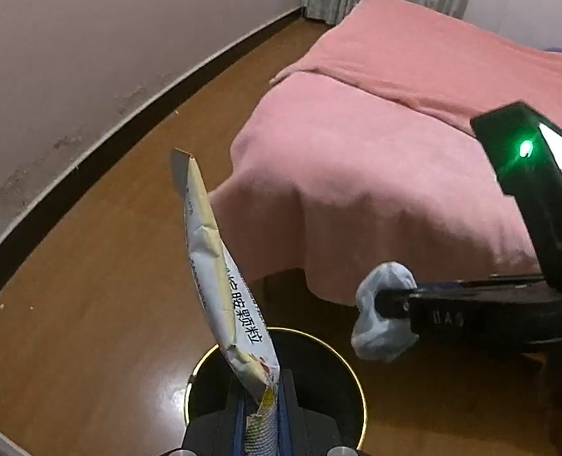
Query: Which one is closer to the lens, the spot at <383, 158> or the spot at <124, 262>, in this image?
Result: spot at <383, 158>
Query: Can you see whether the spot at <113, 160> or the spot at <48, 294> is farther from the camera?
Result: spot at <113, 160>
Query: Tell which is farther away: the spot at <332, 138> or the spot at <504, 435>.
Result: spot at <504, 435>
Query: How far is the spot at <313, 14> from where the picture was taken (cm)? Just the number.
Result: 247.9
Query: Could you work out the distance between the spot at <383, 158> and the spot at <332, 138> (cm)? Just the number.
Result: 7.6
